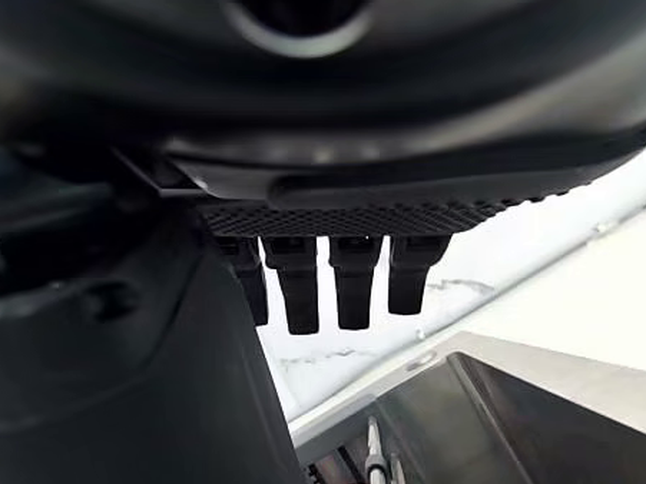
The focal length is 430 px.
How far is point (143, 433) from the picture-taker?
0.053m

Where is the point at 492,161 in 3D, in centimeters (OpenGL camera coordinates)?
(2.4, 1.1, -6.2)

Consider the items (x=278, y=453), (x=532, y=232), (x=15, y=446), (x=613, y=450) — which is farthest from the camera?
(x=532, y=232)

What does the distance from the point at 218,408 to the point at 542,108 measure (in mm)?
59

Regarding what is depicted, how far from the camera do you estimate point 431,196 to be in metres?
0.067

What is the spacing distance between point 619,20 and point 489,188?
2.4 cm

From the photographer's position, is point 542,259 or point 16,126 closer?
point 16,126

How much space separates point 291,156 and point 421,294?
10.5cm

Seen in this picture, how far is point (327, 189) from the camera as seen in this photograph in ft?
0.208

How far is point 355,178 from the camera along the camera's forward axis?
0.204ft

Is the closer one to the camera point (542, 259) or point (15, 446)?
point (15, 446)

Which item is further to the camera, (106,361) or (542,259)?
(542,259)

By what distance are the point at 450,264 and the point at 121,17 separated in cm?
51.2

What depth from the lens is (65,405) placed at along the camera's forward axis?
5.0 centimetres

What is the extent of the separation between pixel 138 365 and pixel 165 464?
0.54 inches

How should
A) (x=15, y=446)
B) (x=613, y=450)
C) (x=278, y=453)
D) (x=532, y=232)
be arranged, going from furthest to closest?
1. (x=532, y=232)
2. (x=613, y=450)
3. (x=278, y=453)
4. (x=15, y=446)

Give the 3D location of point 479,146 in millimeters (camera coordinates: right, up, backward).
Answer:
(21, 13, -60)

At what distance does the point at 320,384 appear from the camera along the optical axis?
1.813 ft

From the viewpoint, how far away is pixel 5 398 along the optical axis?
1.95 inches

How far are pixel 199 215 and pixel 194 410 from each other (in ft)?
0.096

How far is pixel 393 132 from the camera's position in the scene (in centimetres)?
5.7

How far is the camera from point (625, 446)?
12.5 centimetres

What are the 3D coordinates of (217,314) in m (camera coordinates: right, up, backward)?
(-0.016, -0.011, -0.064)
